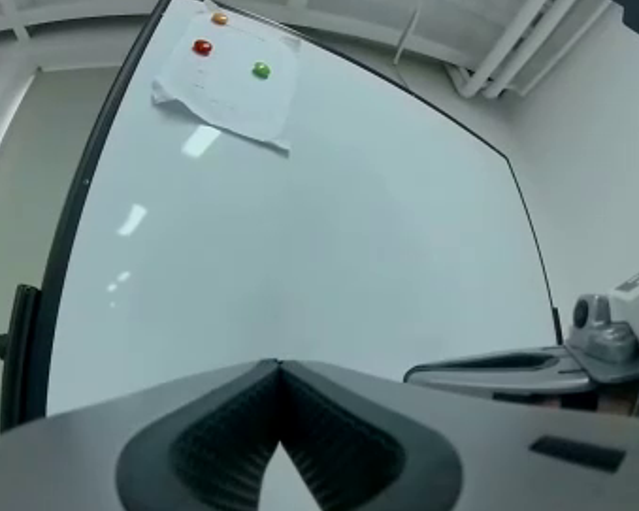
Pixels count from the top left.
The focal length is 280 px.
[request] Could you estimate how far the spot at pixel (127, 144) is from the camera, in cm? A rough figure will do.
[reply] Roughly 26cm
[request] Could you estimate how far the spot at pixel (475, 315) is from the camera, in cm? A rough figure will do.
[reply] Roughly 54cm
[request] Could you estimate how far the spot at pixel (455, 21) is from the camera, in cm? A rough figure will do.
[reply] Roughly 147cm
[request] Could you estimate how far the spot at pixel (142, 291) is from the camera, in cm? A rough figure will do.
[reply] Roughly 24cm
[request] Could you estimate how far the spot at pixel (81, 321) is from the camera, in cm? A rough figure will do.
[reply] Roughly 20cm
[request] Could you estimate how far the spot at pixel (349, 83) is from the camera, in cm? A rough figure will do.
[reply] Roughly 54cm
